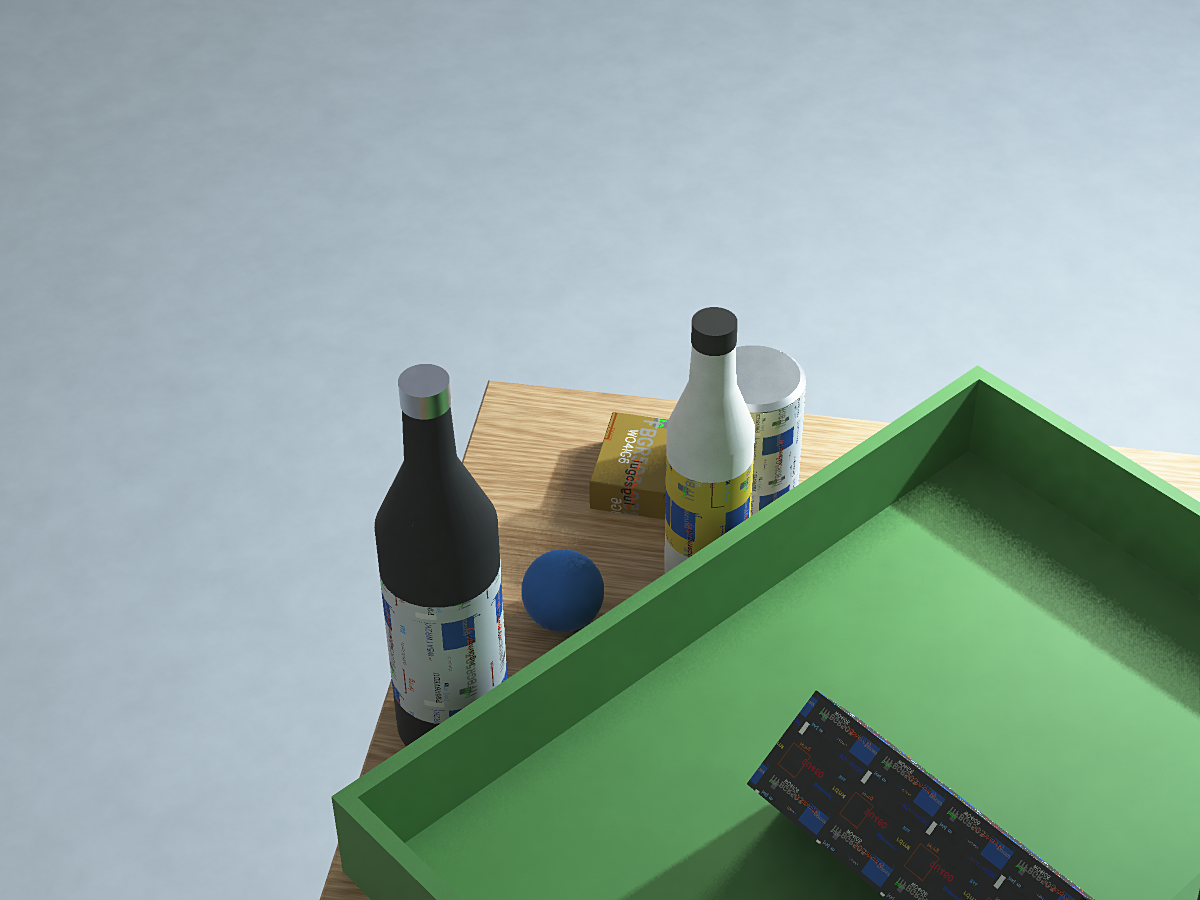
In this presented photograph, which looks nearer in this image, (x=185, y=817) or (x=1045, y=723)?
(x=1045, y=723)

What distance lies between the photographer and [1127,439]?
2.546m

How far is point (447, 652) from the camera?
131.6 centimetres

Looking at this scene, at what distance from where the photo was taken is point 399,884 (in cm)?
125.5

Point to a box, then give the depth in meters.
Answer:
(631, 467), 1.559 meters

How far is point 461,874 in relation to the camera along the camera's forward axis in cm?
131.9

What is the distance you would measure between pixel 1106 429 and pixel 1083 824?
1283 millimetres

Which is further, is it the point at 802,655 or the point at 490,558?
the point at 802,655

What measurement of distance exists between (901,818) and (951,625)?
252mm

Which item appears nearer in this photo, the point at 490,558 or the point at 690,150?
the point at 490,558

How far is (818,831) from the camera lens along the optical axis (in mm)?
1269

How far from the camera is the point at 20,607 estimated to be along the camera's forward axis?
92.76 inches

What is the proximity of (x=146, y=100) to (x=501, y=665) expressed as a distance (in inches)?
77.70

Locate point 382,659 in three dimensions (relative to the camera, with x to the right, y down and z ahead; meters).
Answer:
(-0.238, 0.229, 2.293)

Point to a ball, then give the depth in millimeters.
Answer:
(562,590), 1436 millimeters

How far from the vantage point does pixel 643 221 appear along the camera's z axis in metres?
2.884

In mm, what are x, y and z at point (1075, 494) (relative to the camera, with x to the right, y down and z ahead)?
(348, 33, 1536)

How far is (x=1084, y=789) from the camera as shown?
1.364 meters

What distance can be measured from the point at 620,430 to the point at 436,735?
0.360 metres
